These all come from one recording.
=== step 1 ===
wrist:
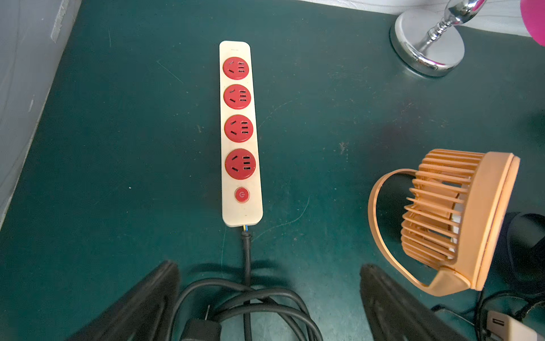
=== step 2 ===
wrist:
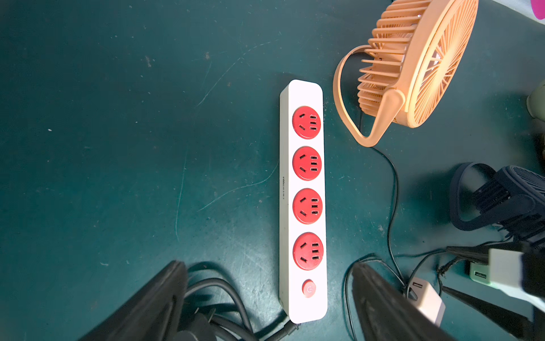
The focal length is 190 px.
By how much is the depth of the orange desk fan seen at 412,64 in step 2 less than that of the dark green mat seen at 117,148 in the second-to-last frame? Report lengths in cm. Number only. 6.4
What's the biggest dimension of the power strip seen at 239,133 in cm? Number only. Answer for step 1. 23.4
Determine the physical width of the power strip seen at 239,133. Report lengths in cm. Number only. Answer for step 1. 4.4
